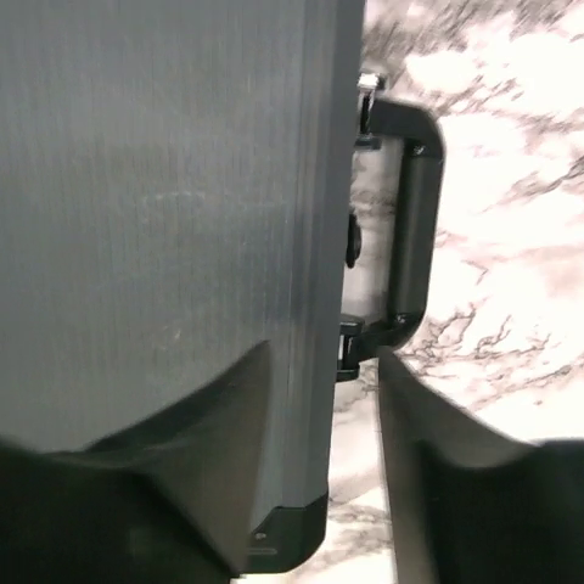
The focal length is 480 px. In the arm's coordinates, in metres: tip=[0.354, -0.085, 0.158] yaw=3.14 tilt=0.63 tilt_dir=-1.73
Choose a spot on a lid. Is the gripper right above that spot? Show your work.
Lid: pixel (133, 220)
Where the gripper would land: (316, 320)
Offset right in the image: about -0.065 m
Offset up in the image: about 0.040 m
Image right, in the arm's axes = (cos(yaw), sin(yaw)) = (cos(3.14), sin(3.14)) = (-1.000, 0.002)
Image up, in the arm's axes = (-sin(yaw), cos(yaw)) = (-0.002, -1.000)
Move = offset right * image right + offset up * image up = -0.065 * (-1.000, 0.002) + 0.040 * (-0.002, -1.000) = (0.065, -0.040) m
Goal = tip + move = (0.354, -0.085) + (0.065, -0.040) = (0.419, -0.125) m
Length of the move = sqrt(0.065^2 + (-0.040)^2) = 0.076 m
Lined up (within 0.02 m)? 0.076 >= 0.02, so no
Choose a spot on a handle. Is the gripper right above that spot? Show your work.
Handle: pixel (414, 232)
Where the gripper would land: (316, 320)
Offset right in the image: about 0.058 m
Offset up in the image: about 0.024 m
Image right, in the arm's axes = (cos(yaw), sin(yaw)) = (cos(3.14), sin(3.14)) = (-1.000, 0.002)
Image up, in the arm's axes = (-sin(yaw), cos(yaw)) = (-0.002, -1.000)
Move = offset right * image right + offset up * image up = 0.058 * (-1.000, 0.002) + 0.024 * (-0.002, -1.000) = (-0.058, -0.024) m
Goal = tip + move = (0.354, -0.085) + (-0.058, -0.024) = (0.296, -0.109) m
Length of the move = sqrt((-0.058)^2 + (-0.024)^2) = 0.063 m
Lined up (within 0.02 m)? 0.063 >= 0.02, so no
